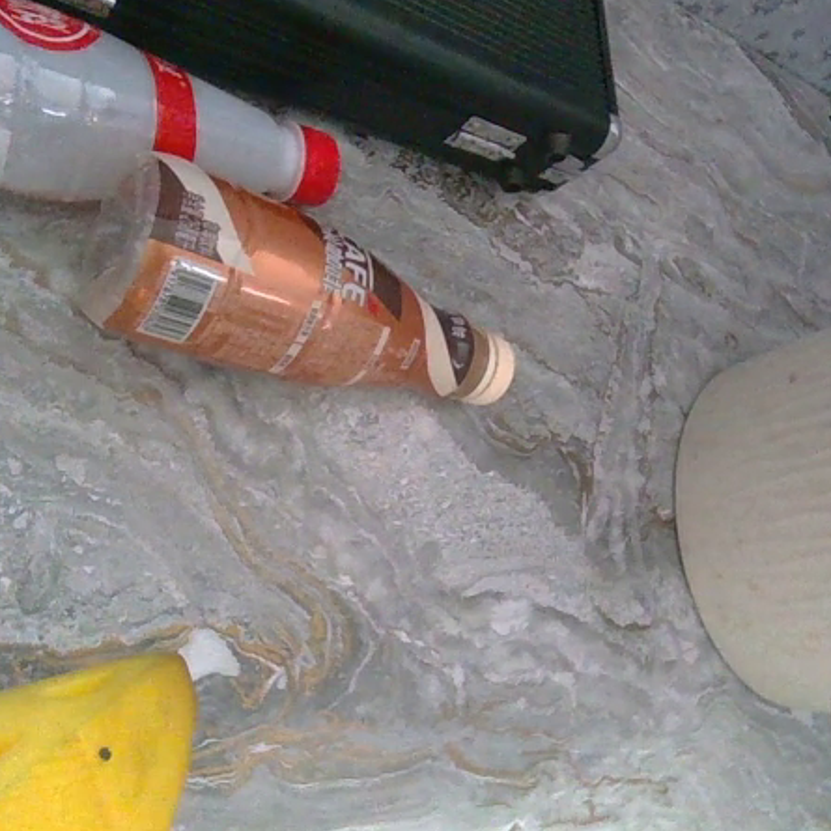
how far to the barcode near <185, 294> from the fingertips -> I'd put it at 16.6 cm.
The black case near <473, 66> is on the left or the right of the end effector? -> Left, that's it.
For a student exercise: find the displacement, in the gripper frame, from the fingertips to the orange-brown bottle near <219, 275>. -> Shift 8.5 cm to the left, 1.7 cm up and 14.1 cm forward.
How far above or below the gripper's pointing line is the black case in the wrist camera image? -> Move 7.3 cm up.
